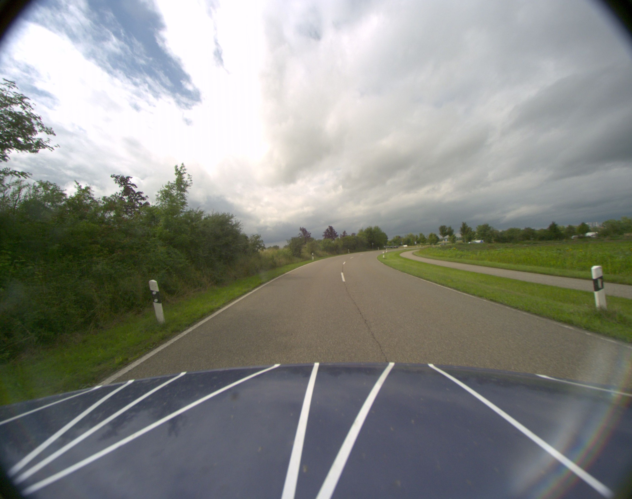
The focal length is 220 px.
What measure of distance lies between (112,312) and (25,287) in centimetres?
159

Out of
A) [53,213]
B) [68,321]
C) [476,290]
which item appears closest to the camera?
[68,321]

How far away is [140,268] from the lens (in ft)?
24.9

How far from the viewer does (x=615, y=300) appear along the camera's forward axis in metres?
6.77

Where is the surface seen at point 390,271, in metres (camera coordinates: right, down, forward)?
(5.44, 1.44, 16.39)

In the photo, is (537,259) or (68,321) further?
(537,259)

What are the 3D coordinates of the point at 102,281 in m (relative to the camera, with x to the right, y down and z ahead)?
(-5.32, 0.73, 5.49)

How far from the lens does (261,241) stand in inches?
806

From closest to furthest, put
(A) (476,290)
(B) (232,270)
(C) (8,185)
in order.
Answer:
(C) (8,185), (A) (476,290), (B) (232,270)

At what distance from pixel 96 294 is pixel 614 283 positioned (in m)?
17.4

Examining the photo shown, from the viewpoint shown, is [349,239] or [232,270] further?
[349,239]

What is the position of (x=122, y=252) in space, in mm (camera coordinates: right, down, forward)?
(-6309, 2, 7190)

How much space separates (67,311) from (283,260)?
19.7 metres

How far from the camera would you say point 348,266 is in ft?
72.2

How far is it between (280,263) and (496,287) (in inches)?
662

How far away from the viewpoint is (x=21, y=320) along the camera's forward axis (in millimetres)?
3937

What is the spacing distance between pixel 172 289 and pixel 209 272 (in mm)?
2856

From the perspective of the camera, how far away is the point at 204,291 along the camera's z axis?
9.19m

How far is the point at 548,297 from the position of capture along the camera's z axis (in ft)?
23.2

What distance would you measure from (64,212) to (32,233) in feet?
5.18

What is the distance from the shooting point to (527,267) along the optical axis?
44.8ft

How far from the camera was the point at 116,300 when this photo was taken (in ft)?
17.8
